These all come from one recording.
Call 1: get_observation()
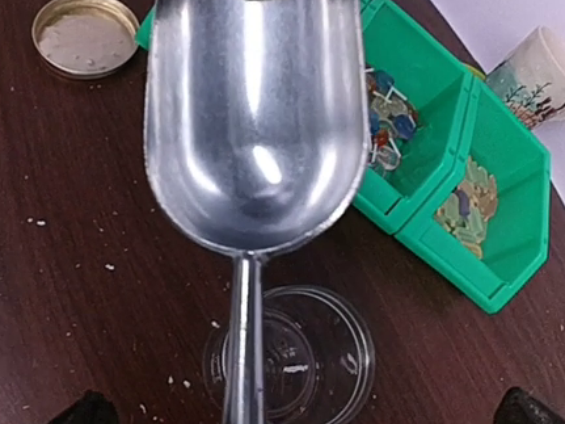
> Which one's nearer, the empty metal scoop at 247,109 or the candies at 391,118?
the empty metal scoop
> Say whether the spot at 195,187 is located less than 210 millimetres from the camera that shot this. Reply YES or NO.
YES
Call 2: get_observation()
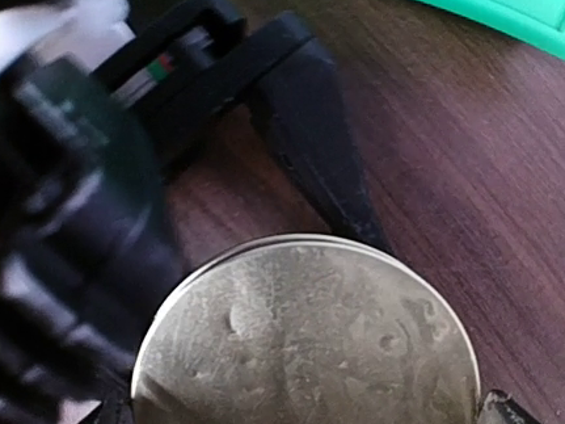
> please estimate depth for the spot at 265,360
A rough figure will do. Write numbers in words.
ninety-four millimetres
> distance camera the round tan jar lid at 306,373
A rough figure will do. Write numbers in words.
ninety-four millimetres
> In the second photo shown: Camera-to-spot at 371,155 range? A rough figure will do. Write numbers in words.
one hundred seventy millimetres
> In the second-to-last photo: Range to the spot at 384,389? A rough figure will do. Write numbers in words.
three hundred two millimetres
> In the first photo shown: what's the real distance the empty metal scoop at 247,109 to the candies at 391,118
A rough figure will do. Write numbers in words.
two hundred ninety-four millimetres
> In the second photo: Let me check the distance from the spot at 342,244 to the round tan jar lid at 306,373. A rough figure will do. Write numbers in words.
thirty millimetres
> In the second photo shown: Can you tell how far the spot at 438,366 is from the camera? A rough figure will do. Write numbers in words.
ninety-three millimetres
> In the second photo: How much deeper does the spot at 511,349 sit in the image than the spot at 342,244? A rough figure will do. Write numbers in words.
sixty-three millimetres
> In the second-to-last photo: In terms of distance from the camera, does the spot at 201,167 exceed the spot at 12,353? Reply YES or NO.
NO
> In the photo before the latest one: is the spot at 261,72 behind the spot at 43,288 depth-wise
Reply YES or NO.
NO
